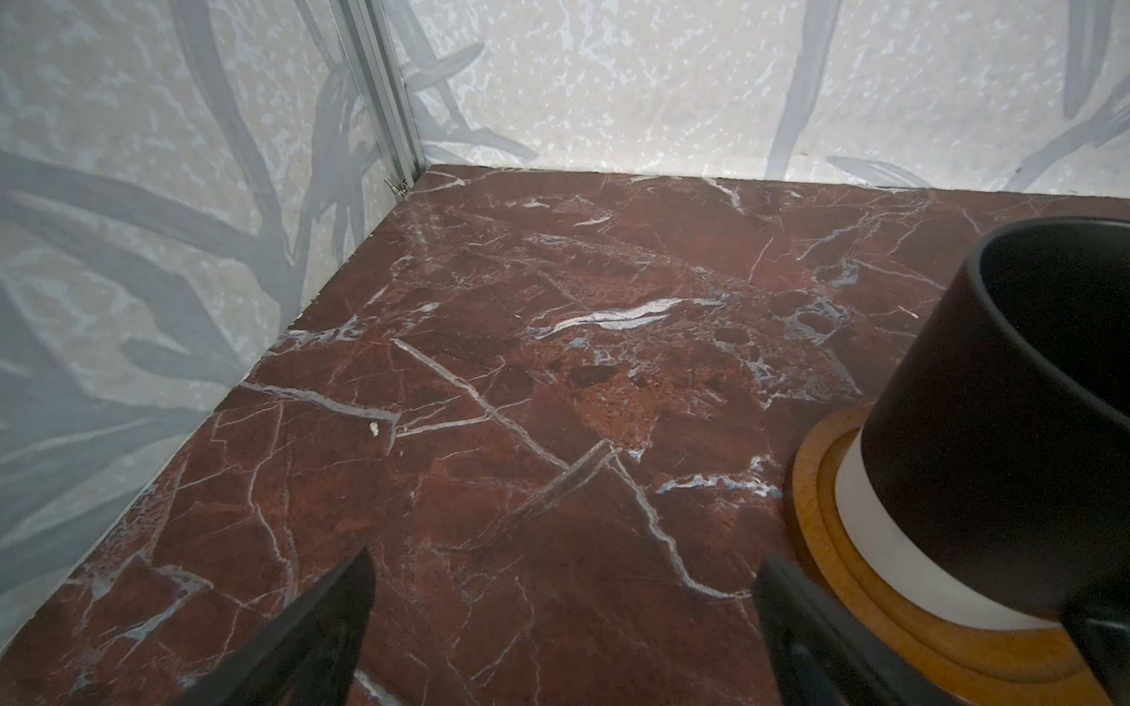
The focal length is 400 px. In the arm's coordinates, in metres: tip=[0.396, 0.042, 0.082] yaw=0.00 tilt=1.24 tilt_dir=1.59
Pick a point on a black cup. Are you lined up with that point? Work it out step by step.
Black cup: pixel (1008, 398)
Going straight down, the gripper lands at: (572, 649)
Offset right in the image ≈ 0.102 m
Offset up in the image ≈ 0.025 m
Image right, in the arm's axes = (cos(yaw), sin(yaw)) = (cos(0.00), sin(0.00)) = (1.000, 0.000)
Image up, in the arm's axes = (-sin(yaw), cos(yaw)) = (0.000, 1.000)
Move = offset right × image right + offset up × image up = 0.102 × (1.000, 0.000) + 0.025 × (0.000, 1.000) = (0.102, 0.025) m
Goal = tip + move = (0.396, 0.042) + (0.102, 0.025) = (0.498, 0.067) m
Length of the move = √(0.102² + 0.025²) = 0.105 m
Lined up (within 0.02 m)? 0.105 ≥ 0.02, so no
